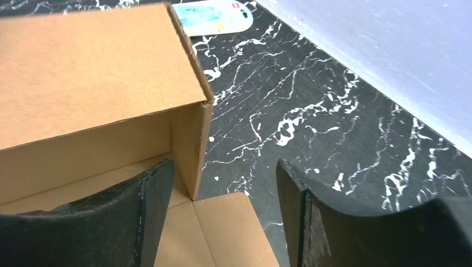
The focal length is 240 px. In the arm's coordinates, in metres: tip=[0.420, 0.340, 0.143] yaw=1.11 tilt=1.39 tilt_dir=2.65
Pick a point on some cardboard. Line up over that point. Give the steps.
Cardboard: pixel (107, 94)
Going straight down, the gripper lands at: (207, 208)
Gap right in the picture ≈ -0.053 m
Gap up in the picture ≈ -0.001 m
Picture right, in the arm's axes = (cos(yaw), sin(yaw)) = (cos(1.11), sin(1.11)) = (0.445, 0.896)
Picture up, in the arm's axes = (-sin(yaw), cos(yaw)) = (-0.896, 0.445)
Move = gap right × picture right + gap up × picture up = -0.053 × (0.445, 0.896) + (-0.001) × (-0.896, 0.445) = (-0.023, -0.048) m
Target = tip + move = (0.420, 0.340) + (-0.023, -0.048) = (0.397, 0.292) m
Distance to move = √((-0.023)² + (-0.048)²) = 0.053 m
Lined up to begin with (within 0.02 m)? 0.053 ≥ 0.02, so no
